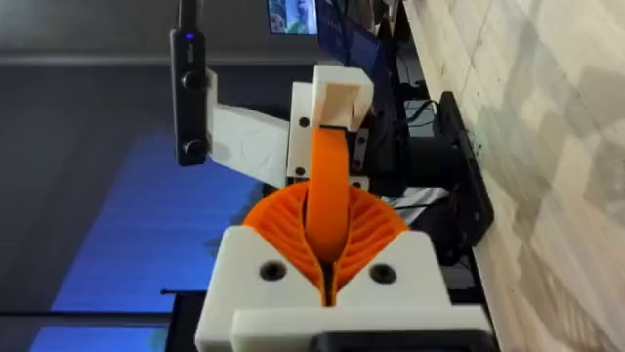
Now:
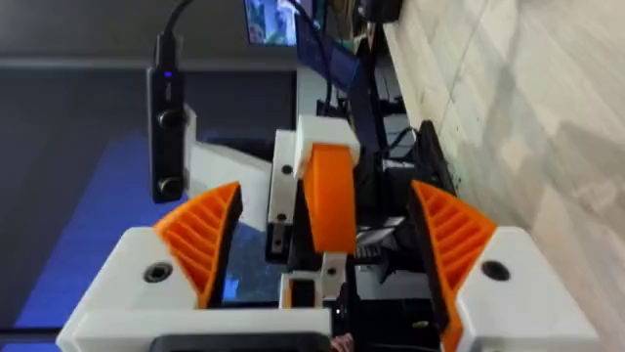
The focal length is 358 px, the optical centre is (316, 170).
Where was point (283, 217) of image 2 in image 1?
[302, 170]
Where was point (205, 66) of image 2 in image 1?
[228, 60]
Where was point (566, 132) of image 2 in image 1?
[589, 75]
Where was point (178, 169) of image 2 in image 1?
[201, 134]
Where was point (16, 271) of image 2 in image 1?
[52, 256]
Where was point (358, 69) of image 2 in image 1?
[379, 52]
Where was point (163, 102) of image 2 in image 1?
[186, 64]
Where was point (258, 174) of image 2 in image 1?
[276, 131]
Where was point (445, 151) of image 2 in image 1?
[466, 118]
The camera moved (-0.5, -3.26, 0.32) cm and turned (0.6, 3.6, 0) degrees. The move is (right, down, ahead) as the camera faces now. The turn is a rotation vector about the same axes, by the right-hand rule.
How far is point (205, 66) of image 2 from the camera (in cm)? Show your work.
Same point in image 1: (228, 60)
Lens distortion: small
With the camera's turn undone = (228, 60) rotated by (-0.6, -3.6, 0) degrees = (204, 62)
Shift in y = 62 - 66 = -4 px, too small to triangulate
Depth by eye ~ 270.1 cm
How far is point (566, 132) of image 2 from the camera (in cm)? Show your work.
Same point in image 1: (589, 75)
Lens distortion: small
With the camera's turn undone = (589, 75) rotated by (-0.6, -3.6, 0) degrees = (554, 83)
Shift in y = 83 - 132 = -49 px
Pixels from centre = 83 - 170 = -87 px
Depth = (focal length * move down - pixels from centre * move ahead) / shift = (358 * (-3.26) - (-87) * 0.32) / (-49) = (-1167.08 - (-27.84)) / (-49) = -1139.24 / (-49) = 23.2 cm
